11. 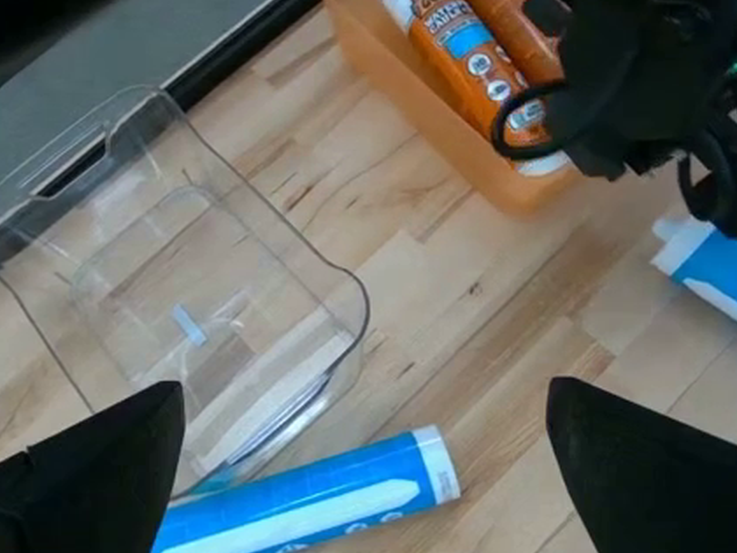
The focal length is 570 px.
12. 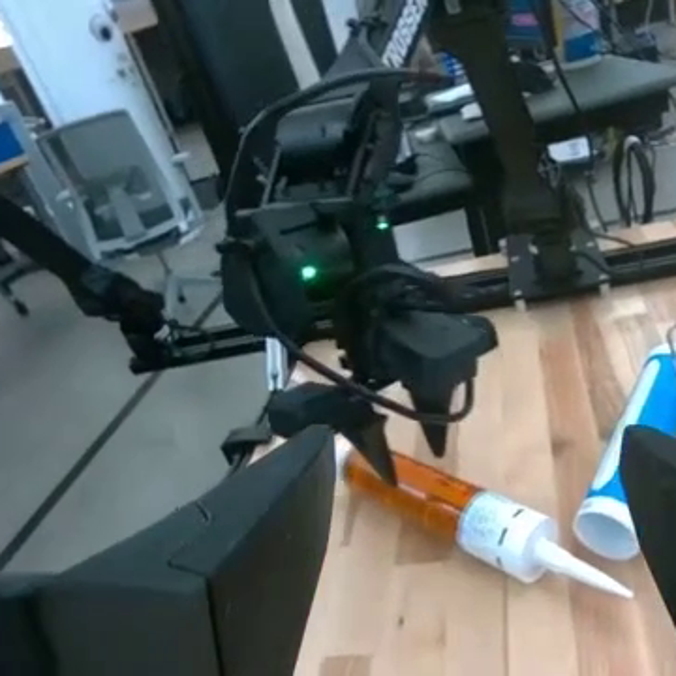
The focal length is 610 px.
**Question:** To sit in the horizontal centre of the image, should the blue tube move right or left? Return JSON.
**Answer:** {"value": "left"}

